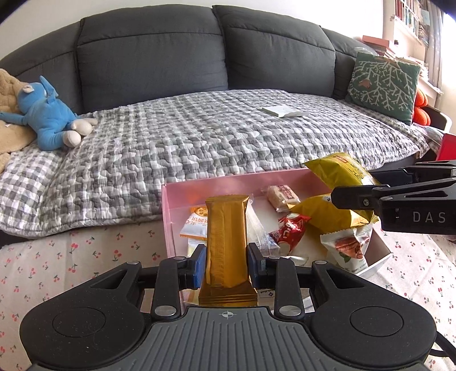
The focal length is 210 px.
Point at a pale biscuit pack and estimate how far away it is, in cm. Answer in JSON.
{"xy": [282, 194], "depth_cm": 31.0}
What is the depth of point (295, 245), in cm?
24.1
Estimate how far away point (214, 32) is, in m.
0.667
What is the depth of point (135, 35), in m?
0.546
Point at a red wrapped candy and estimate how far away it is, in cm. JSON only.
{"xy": [288, 232], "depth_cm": 23.7}
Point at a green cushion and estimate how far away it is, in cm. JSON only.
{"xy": [384, 83], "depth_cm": 71.6}
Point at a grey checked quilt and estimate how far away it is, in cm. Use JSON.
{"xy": [199, 137], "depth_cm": 37.2}
